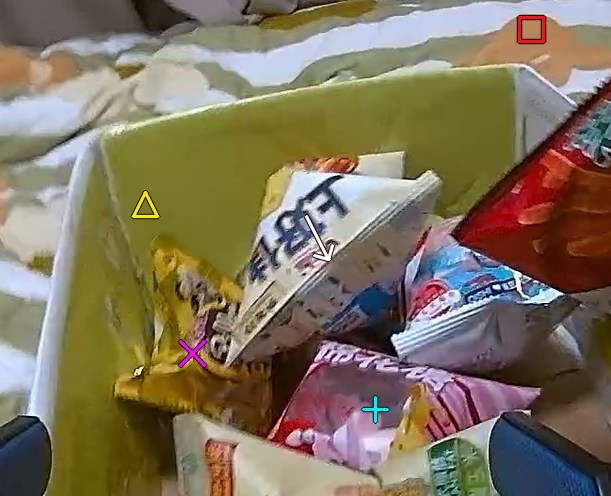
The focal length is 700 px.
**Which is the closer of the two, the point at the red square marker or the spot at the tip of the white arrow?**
spot at the tip of the white arrow

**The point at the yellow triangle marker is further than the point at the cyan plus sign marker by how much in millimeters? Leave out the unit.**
104

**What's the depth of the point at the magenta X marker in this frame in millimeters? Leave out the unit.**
299

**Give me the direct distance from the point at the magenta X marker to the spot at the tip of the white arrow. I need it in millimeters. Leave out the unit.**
72

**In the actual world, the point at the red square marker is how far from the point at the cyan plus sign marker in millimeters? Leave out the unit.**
991

